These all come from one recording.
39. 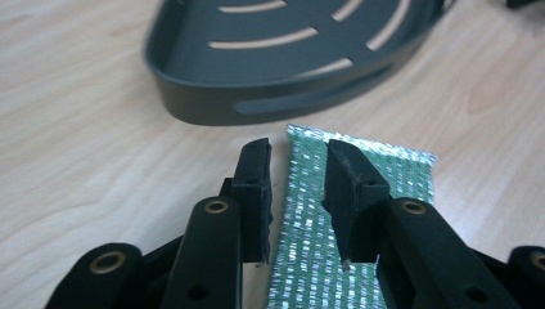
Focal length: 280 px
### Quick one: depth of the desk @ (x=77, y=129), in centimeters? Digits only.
17.3

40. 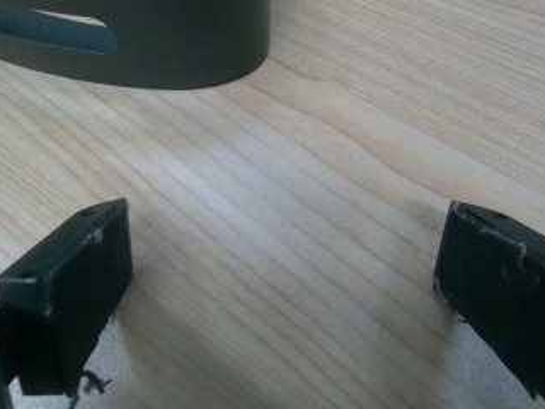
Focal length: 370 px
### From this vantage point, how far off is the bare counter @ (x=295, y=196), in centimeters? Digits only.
14.8

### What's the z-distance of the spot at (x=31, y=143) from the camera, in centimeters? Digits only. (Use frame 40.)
15.4

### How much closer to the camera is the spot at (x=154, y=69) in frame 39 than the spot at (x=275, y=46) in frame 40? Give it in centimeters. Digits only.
3.0

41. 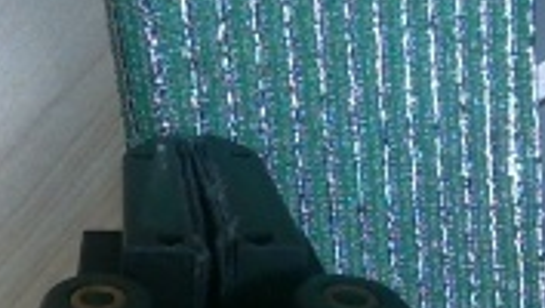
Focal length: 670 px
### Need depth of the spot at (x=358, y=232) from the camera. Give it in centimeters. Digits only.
12.7

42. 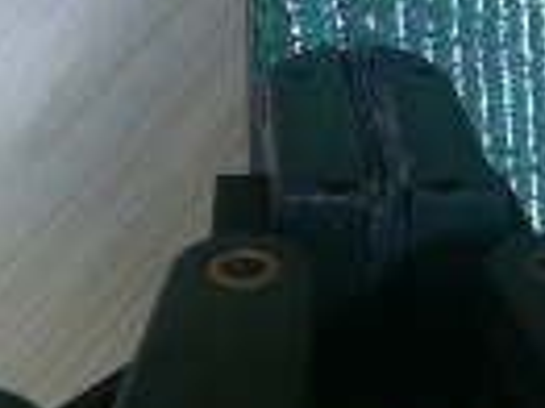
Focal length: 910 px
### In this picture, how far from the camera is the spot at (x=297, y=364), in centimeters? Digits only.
6.5

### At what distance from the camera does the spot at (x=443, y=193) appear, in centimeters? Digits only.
8.1

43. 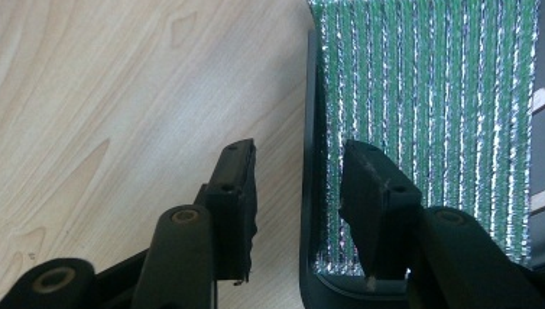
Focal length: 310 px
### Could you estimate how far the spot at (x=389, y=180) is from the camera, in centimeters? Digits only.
7.8

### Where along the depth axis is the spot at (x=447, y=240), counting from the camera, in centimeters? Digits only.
6.3

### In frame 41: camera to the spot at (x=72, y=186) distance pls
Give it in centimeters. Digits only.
15.9

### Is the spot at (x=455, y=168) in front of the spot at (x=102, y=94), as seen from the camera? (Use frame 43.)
Yes

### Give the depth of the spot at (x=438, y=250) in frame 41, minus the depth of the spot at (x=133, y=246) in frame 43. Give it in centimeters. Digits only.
-4.9

